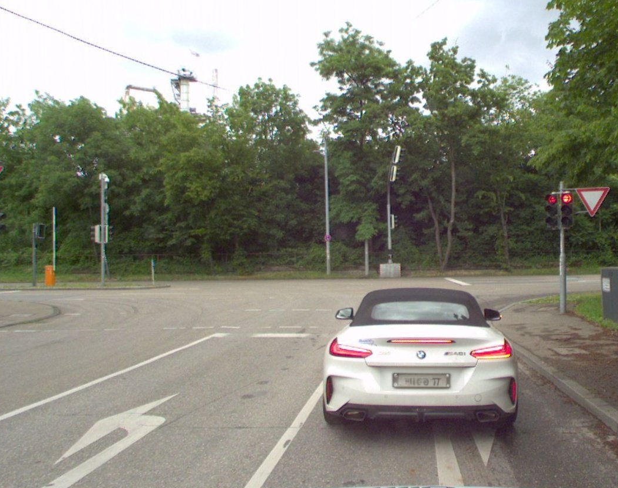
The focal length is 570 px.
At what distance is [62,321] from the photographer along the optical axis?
56.7 ft

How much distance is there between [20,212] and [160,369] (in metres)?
44.4

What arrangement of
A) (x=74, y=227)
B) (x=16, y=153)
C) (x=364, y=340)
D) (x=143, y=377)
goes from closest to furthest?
1. (x=364, y=340)
2. (x=143, y=377)
3. (x=74, y=227)
4. (x=16, y=153)

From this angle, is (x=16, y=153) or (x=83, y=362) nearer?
(x=83, y=362)

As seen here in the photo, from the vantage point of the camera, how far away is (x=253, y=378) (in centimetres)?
799

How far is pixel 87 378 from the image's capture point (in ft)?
27.3

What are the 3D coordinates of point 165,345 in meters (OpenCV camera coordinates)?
(-2.62, 1.93, 11.39)

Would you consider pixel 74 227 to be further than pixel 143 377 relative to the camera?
Yes

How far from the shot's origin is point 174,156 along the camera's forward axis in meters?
40.3

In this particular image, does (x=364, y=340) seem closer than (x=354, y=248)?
Yes

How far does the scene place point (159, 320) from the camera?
16.1 meters

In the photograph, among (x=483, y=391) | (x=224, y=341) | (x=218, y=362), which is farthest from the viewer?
(x=224, y=341)

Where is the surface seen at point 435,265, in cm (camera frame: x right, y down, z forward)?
(925, 154, 4011)

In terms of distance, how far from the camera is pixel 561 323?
1236 centimetres

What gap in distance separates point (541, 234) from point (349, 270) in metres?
14.2

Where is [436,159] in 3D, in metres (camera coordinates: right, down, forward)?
(9.28, -5.97, 40.23)

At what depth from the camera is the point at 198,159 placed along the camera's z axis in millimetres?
37943

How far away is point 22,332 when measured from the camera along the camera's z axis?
14584mm

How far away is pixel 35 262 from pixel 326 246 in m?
21.2

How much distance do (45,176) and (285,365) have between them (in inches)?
1542

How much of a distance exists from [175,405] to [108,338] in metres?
6.86

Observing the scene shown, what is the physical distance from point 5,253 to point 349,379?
47713mm

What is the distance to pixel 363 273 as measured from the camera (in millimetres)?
40760
